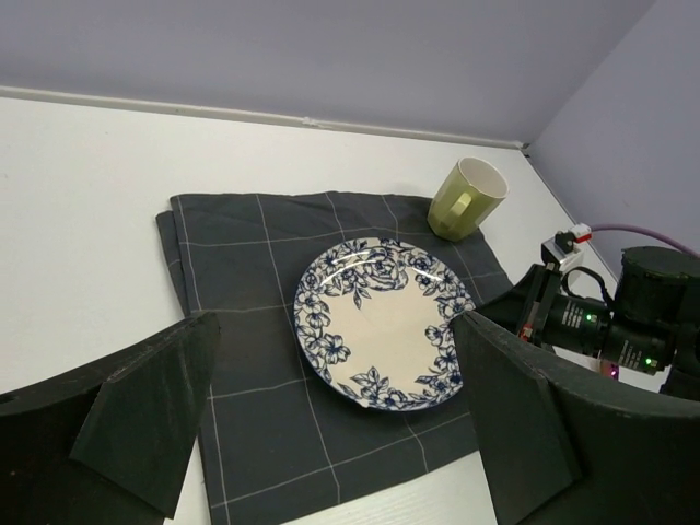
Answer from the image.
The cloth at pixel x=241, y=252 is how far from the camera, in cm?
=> 49.4 centimeters.
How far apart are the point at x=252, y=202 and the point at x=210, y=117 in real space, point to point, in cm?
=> 20.3 centimeters.
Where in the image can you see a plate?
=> x=383, y=323
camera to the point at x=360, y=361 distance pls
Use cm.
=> 46.7 centimeters.
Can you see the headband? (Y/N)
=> N.
